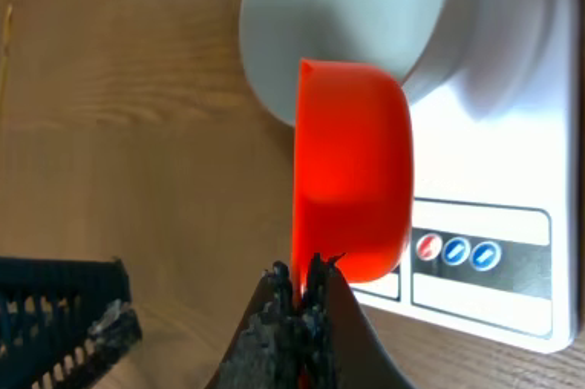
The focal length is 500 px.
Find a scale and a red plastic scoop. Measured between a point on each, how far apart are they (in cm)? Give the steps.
Scale: pixel (481, 281), depth: about 22.6 cm
Red plastic scoop: pixel (351, 192), depth: about 11.0 cm
Difference in the image plane: about 9.2 cm
Depth difference = 22.6 - 11.0 = 11.6 cm
Distance = sqrt(difference in the image plane^2 + depth difference^2) = sqrt(9.2^2 + 11.6^2) = 14.8 cm
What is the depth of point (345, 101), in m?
0.12
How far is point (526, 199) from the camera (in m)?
0.21
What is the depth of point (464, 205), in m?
0.23
